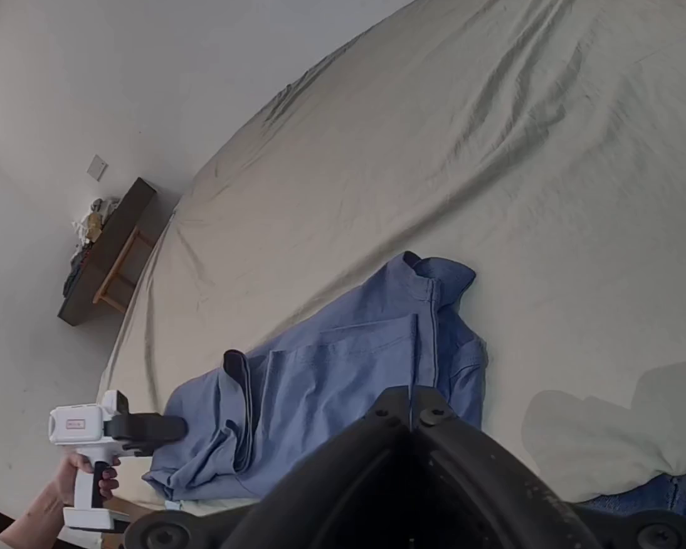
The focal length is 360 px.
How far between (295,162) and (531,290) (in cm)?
61.1

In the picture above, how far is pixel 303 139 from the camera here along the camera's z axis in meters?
0.803

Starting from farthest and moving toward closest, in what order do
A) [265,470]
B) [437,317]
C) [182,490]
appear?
1. [182,490]
2. [265,470]
3. [437,317]

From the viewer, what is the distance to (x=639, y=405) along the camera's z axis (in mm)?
148

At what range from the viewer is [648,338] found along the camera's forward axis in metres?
0.161

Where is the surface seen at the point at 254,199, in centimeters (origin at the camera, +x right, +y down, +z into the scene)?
(-20.6, -16.5, 79.4)

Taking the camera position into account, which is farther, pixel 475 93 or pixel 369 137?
pixel 369 137

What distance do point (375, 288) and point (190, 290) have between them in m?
0.592

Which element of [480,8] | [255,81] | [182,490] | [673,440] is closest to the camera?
[673,440]

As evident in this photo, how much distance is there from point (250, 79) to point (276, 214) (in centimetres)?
105.2

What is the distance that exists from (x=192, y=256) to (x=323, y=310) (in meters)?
0.672

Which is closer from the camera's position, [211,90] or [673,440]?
[673,440]

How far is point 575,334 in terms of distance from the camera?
20.0 cm

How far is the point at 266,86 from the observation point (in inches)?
54.76

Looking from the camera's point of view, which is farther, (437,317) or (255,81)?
(255,81)

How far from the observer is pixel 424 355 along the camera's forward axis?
0.257 metres

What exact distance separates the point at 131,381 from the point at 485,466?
94.3 centimetres

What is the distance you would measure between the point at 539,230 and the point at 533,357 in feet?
0.353

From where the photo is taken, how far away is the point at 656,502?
113mm

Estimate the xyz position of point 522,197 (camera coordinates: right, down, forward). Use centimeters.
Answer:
(16.0, -6.8, 28.7)

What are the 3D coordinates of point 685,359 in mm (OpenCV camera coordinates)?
(194, 58, 137)

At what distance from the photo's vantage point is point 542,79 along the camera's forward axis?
0.344 meters

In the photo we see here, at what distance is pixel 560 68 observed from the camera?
0.331 metres
